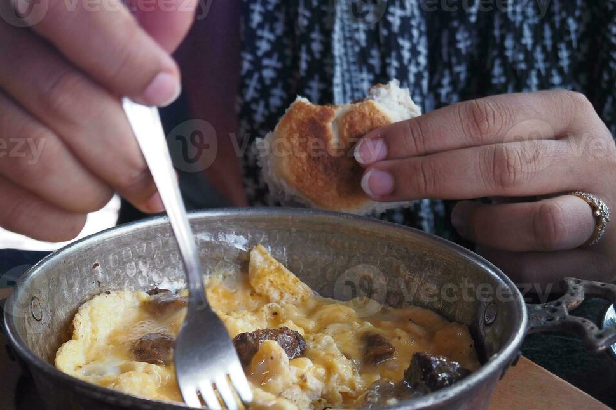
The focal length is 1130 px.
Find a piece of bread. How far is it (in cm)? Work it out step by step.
Pixel: (328, 151)
Edges: (271, 192), (409, 91)
Apparent size = sqrt((409 - 271)^2 + (192 - 91)^2) = 171 px
Real size: about 6.8 cm
Depth = focal length * real size / apparent size = 1130 * 6.8 / 171 = 44.9 cm
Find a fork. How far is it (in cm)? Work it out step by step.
Pixel: (201, 322)
Edges: (139, 103), (220, 409)
Apparent size = sqrt((220 - 139)^2 + (409 - 103)^2) = 317 px
Real size: about 10.0 cm
Depth = focal length * real size / apparent size = 1130 * 10.0 / 317 = 35.6 cm
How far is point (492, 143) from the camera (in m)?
0.438
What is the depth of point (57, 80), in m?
0.344
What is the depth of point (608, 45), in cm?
53.2
